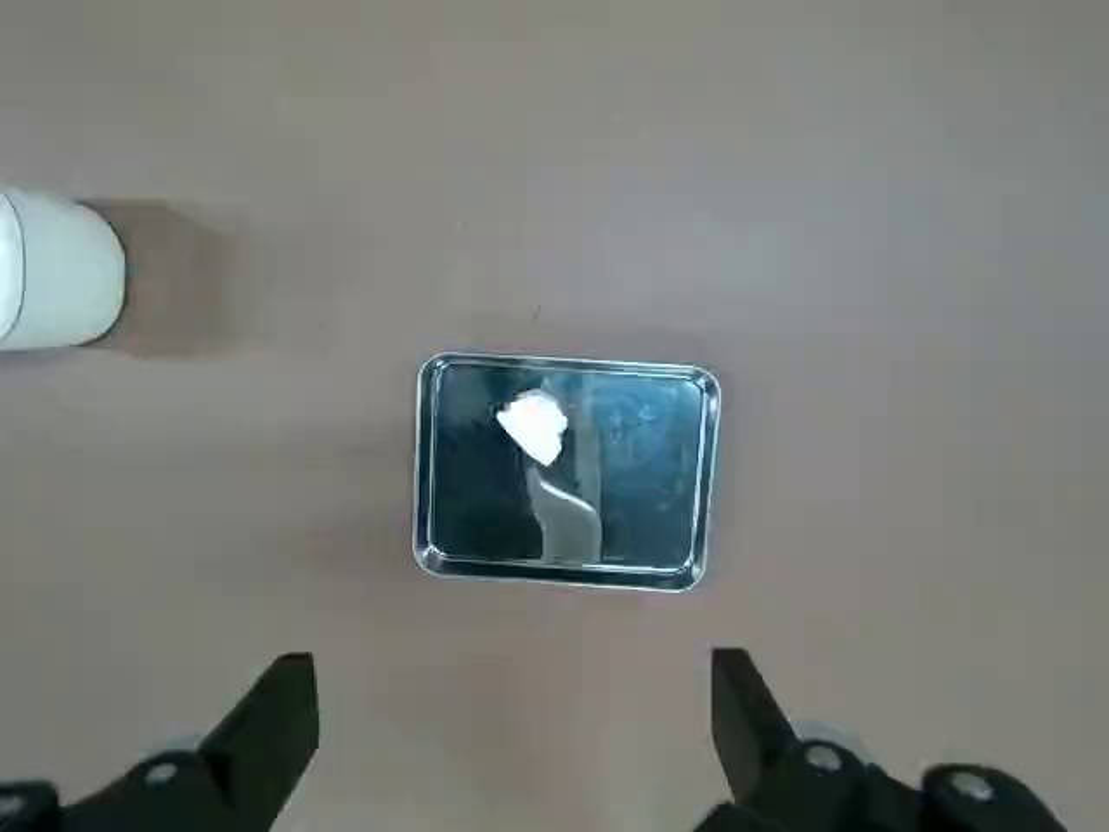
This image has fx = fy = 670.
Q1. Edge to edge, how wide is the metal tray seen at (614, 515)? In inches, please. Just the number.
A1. 10.5

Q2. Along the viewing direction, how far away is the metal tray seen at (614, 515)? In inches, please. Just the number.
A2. 23.9

